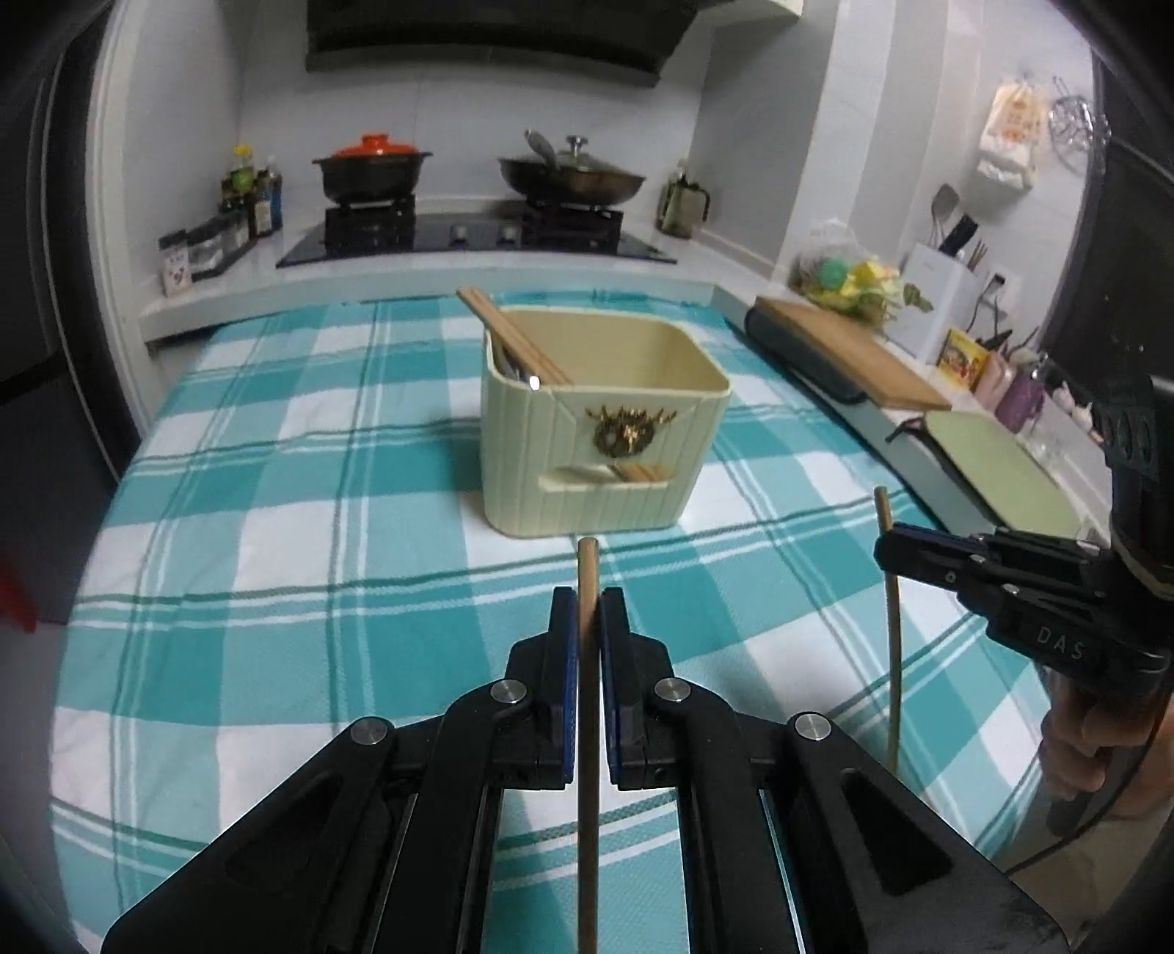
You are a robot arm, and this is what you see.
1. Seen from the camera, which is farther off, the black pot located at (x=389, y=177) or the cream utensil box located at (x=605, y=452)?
the black pot
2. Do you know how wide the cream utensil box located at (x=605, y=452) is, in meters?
around 0.151 meters
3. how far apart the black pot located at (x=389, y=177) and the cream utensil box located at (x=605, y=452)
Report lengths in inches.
around 30.2 inches
